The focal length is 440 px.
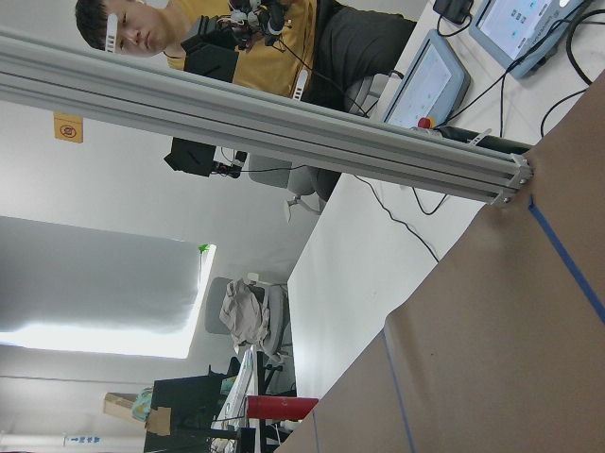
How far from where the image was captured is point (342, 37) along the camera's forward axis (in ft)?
4.517

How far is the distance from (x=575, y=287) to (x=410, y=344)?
0.325 m

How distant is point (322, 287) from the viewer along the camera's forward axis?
1.463 meters

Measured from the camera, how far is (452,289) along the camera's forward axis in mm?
660

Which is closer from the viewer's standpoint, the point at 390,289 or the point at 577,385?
the point at 577,385

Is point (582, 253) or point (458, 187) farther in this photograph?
point (458, 187)

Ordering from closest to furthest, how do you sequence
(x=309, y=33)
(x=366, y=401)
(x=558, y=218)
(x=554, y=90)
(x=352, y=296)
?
1. (x=558, y=218)
2. (x=554, y=90)
3. (x=366, y=401)
4. (x=352, y=296)
5. (x=309, y=33)

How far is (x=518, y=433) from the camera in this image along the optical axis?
508 mm

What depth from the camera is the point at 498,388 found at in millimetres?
548

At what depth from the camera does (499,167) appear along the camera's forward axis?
0.528 meters

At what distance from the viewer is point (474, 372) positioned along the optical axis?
0.593 m

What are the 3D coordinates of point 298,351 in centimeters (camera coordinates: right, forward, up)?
(-2.0, 159.3, -46.2)

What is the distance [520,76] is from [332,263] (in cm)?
83.6

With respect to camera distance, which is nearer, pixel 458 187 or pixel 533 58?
pixel 458 187

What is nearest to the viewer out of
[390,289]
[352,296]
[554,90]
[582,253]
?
[582,253]

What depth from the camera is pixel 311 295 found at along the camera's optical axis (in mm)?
1551

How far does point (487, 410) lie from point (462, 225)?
0.361 metres

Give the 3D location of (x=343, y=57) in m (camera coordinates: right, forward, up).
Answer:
(0.128, 1.396, 0.538)

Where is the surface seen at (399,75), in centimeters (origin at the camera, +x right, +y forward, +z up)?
(24.6, 112.4, 38.4)

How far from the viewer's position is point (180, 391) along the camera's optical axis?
2.041m

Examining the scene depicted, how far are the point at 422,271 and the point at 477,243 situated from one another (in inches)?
12.48

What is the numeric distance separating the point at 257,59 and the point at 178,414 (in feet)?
5.425

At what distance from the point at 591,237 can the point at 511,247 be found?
0.109 meters
